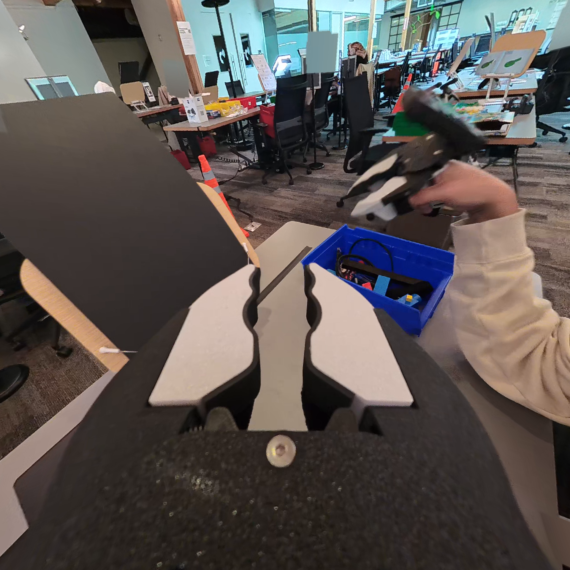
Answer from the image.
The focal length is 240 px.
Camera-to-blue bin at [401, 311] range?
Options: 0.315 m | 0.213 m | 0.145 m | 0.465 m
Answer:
0.465 m
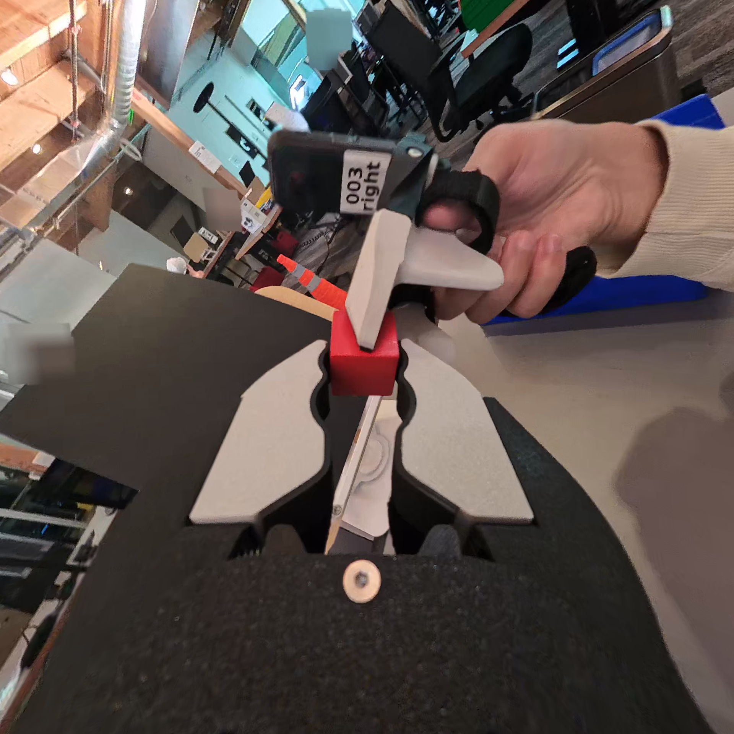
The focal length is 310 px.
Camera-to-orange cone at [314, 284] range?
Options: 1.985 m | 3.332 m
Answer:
1.985 m
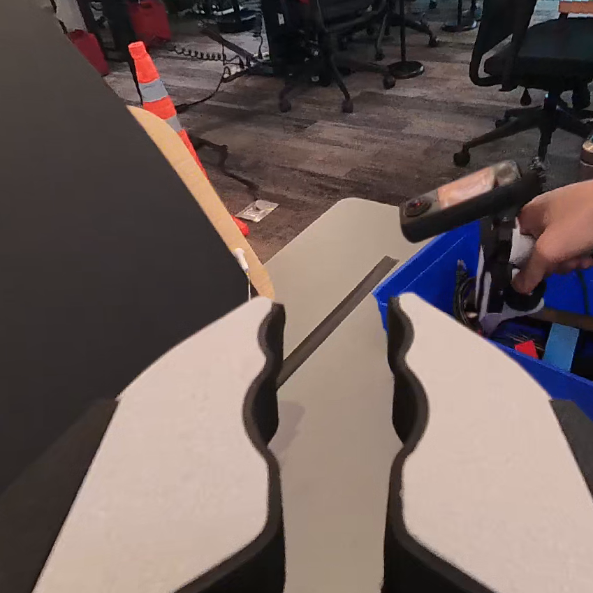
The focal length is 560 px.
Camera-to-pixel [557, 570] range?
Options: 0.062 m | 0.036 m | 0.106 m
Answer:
0.062 m
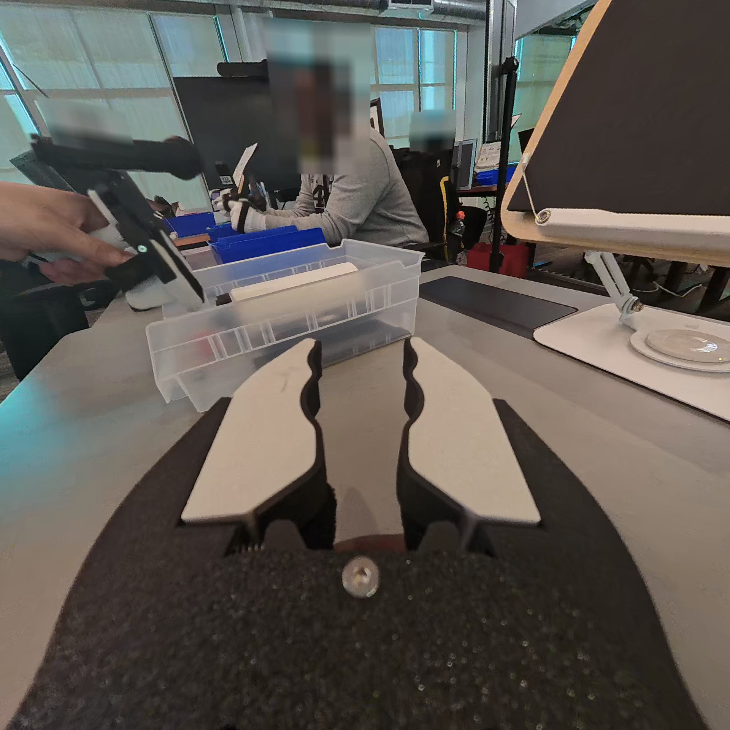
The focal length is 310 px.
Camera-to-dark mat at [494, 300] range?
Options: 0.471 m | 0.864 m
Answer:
0.471 m
